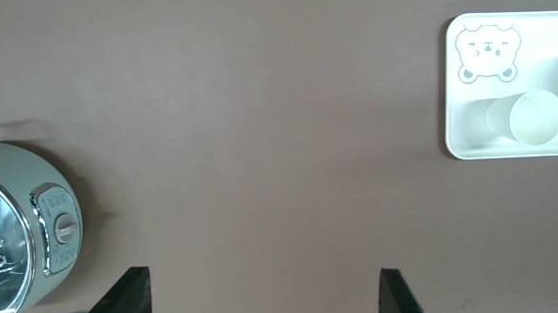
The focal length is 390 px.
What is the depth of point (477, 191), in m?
0.62
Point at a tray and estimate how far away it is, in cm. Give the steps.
Location: (501, 53)
Edges: (526, 12), (526, 155)
Span in pixels = 155 - 12 = 143 px
True span: about 22.1 cm
Depth = focal length * true span / span in pixels = 390 * 22.1 / 143 = 60.3 cm
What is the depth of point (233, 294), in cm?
62.5
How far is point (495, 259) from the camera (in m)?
0.63
